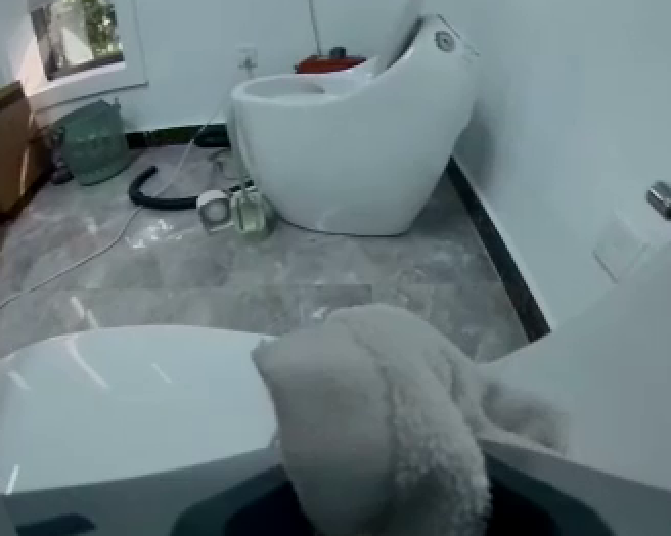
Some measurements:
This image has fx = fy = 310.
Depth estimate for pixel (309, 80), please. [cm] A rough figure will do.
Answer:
Roughly 95 cm.
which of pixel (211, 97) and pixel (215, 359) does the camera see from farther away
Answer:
Pixel (211, 97).
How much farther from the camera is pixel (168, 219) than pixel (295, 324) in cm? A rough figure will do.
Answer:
Roughly 32 cm.
